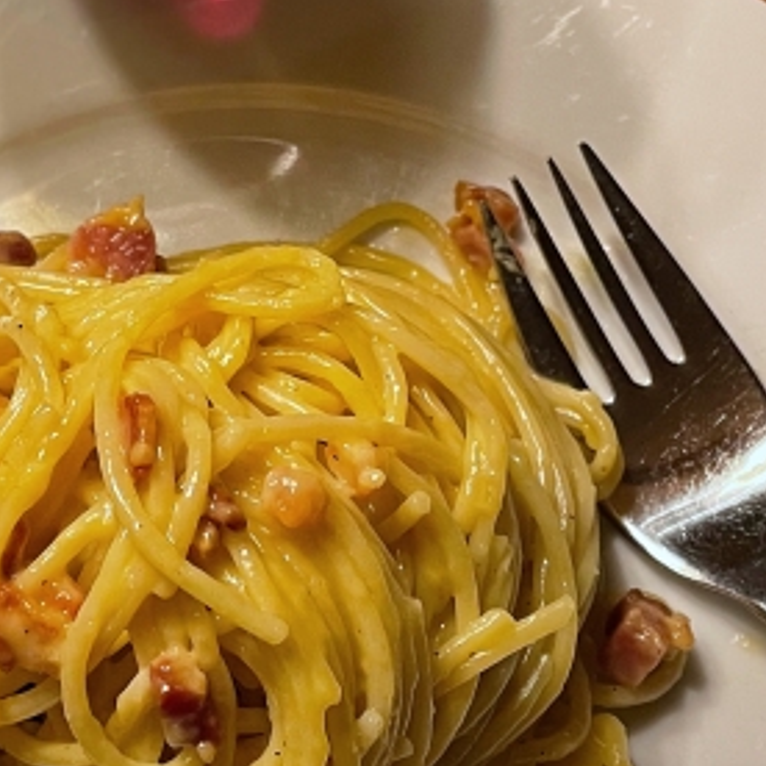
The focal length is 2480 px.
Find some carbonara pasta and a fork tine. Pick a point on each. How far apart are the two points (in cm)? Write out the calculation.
Carbonara pasta: pixel (173, 598), depth ≈ 37.5 cm
Fork tine: pixel (659, 265), depth ≈ 39.9 cm
Offset in the image plane ≈ 9.2 cm
Depth offset = 39.9 - 37.5 = 2.4 cm
Distance = √(offset in the image plane² + depth offset²) = √(9.2² + 2.4²) = 9.5 cm
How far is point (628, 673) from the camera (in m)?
0.38
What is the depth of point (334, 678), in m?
0.37
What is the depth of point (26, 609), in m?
0.37
